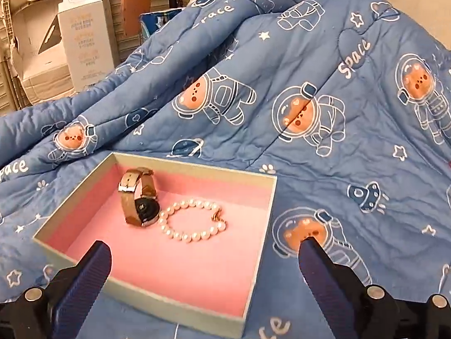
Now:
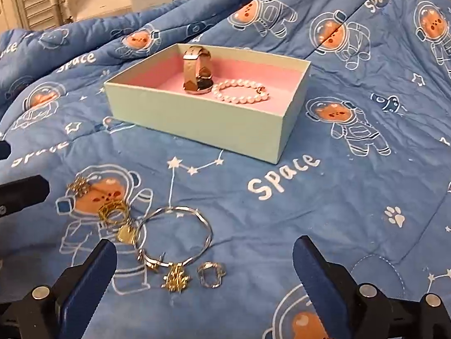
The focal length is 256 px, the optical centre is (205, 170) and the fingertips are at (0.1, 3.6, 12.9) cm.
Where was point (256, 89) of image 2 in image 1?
[211, 213]
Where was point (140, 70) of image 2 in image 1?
[69, 207]
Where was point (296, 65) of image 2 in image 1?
[259, 181]
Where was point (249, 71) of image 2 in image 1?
[201, 188]
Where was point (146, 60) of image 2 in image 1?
[78, 183]
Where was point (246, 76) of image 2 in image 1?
[199, 193]
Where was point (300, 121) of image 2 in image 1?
[267, 261]
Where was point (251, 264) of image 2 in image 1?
out of view
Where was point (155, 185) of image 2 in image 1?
out of view
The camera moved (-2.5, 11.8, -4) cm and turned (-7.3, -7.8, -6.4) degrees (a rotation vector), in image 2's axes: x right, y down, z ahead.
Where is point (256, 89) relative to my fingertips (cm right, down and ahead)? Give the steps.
In image 1: (211, 213)
Lens distortion: small
With the camera's turn undone = (211, 213) rotated by (7.3, 7.8, 6.4) degrees = (243, 183)
Parallax in y = 183 - 89 = 94 px
Pixels from centre = 183 - 170 = 13 px
Depth = (focal length · move down - pixels from centre · move ahead) / parallax = (256 · 11.8 - 13 · (-4)) / 94 = (3020.8 - (-52)) / 94 = 3072.8 / 94 = 32.7 cm
Right of the camera ≈ 6.8 cm
Down from the camera ≈ -10.8 cm
From the fingertips = (right, down, depth) - fingertips = (6.8, -10.8, 32.7) - (0.1, 3.6, 12.9) = (6.7, -14.4, 19.8) cm
Between the fingers? no
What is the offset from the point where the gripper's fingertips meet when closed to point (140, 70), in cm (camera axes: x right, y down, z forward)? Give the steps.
In image 1: (69, 207)
Lens distortion: too large to triangulate
Depth ≈ 30.1 cm
Right of the camera ≈ -8.4 cm
Down from the camera ≈ -12.8 cm
From the fingertips = (right, down, depth) - fingertips = (-8.4, -12.8, 30.1) - (0.1, 3.6, 12.9) = (-8.5, -16.4, 17.2) cm
Between the fingers? no
